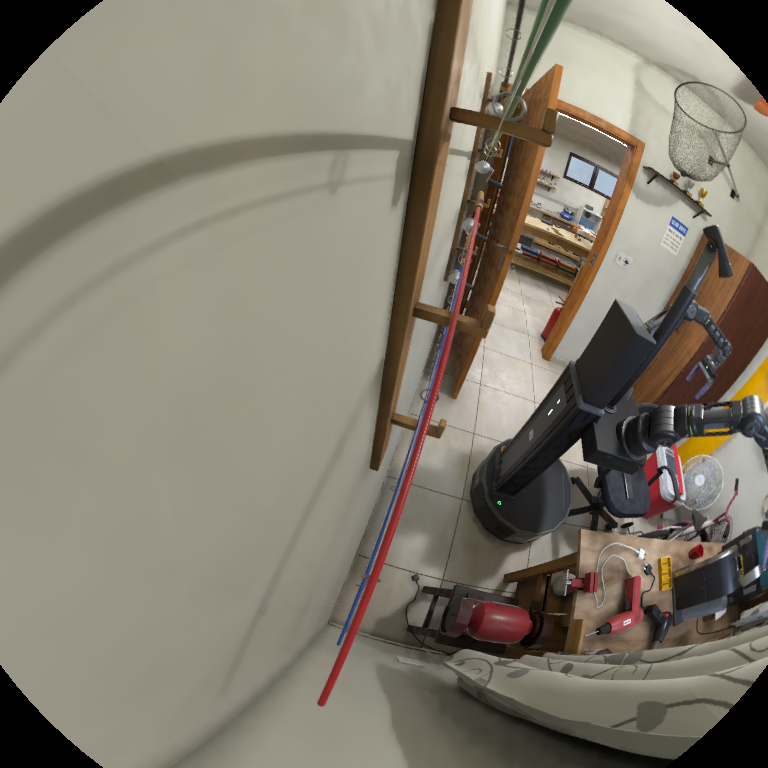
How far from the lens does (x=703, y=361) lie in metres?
0.711

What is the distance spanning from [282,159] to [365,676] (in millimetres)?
760

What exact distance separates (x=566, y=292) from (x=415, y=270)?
4.696 m

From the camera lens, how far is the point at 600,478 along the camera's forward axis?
114.1 cm

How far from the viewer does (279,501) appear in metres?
0.138

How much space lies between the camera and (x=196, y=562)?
0.072m

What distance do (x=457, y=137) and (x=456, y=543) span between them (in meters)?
1.617

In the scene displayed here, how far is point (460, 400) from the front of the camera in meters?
2.006

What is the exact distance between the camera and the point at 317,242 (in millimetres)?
97

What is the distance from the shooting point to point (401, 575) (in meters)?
1.198

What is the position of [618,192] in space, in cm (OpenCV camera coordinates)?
(170.3, -139.1, 124.4)

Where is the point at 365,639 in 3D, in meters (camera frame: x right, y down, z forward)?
(-0.077, 1.066, 0.860)

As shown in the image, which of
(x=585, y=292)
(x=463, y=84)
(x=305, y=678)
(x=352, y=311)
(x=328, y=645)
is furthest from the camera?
(x=585, y=292)

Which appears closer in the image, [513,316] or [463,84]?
[463,84]

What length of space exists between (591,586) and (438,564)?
0.881 m

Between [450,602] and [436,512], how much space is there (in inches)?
26.92

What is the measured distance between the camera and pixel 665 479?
1.211 m

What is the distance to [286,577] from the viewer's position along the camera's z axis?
0.185 meters

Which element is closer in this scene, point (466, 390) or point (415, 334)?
point (415, 334)

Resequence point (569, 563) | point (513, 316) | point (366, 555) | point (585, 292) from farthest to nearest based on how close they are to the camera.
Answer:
point (513, 316), point (585, 292), point (366, 555), point (569, 563)

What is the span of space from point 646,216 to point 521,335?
1.726 meters

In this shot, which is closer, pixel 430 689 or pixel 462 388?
pixel 430 689

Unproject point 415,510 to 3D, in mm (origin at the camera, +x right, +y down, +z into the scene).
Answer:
(171, 685, 1445)
